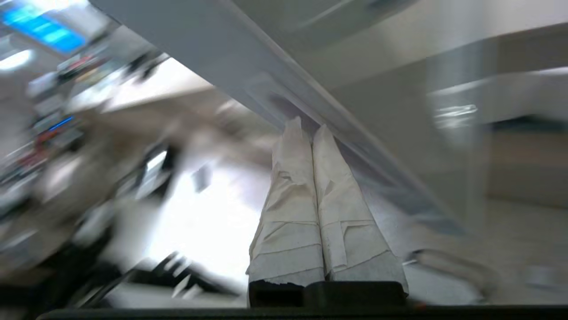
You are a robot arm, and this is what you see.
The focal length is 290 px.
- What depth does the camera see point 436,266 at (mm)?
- 985 millimeters
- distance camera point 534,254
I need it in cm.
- 92.7 centimeters
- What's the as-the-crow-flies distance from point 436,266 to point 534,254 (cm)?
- 29.7 centimeters
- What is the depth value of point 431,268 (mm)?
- 981 millimeters
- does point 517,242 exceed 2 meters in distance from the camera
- no
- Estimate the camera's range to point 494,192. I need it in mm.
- 981 millimeters
